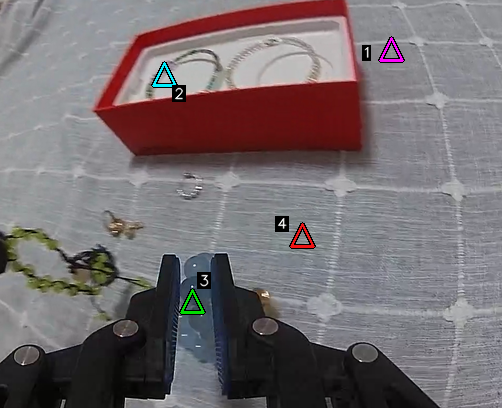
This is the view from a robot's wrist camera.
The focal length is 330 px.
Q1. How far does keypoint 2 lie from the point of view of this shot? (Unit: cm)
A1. About 22.8 cm.

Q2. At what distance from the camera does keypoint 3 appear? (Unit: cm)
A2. Depth: 11.5 cm.

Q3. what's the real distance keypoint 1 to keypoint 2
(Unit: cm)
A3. About 18.8 cm.

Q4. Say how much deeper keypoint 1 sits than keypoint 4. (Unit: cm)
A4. Keypoint 1 sits 4.9 cm further back.

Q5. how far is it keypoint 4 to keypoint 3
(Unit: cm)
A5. It's about 8.3 cm.

